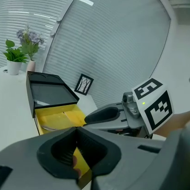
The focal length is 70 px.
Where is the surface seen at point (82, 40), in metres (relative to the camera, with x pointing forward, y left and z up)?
(0.412, 0.064, 0.390)

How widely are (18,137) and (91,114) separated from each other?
22.3cm

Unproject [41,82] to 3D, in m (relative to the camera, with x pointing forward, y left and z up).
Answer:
(0.255, 0.244, 0.058)

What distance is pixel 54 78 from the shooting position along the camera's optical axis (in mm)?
345

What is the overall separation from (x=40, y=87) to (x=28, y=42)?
0.26 meters

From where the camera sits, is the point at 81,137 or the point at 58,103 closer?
the point at 81,137

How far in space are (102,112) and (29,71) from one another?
399 mm

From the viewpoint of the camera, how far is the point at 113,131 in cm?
13.4

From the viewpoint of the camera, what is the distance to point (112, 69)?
604 mm

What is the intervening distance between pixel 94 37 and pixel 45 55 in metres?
0.38

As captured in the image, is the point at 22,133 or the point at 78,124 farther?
the point at 78,124

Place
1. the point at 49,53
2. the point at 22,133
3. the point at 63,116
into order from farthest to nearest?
the point at 49,53, the point at 63,116, the point at 22,133

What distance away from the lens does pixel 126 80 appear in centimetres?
71.9

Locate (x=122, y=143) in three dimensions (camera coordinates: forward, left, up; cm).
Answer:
(5.7, -2.7, -4.3)

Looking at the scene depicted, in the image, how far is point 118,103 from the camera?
20.0 cm

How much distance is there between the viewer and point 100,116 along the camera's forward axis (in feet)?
0.63

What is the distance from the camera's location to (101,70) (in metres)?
0.57

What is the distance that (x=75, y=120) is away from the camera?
0.965 ft

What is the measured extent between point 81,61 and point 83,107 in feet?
1.12

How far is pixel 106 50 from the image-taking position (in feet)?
1.66

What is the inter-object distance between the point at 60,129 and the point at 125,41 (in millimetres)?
765

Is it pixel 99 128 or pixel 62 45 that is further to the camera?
pixel 62 45

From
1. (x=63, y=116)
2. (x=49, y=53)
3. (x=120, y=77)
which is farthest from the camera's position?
(x=120, y=77)
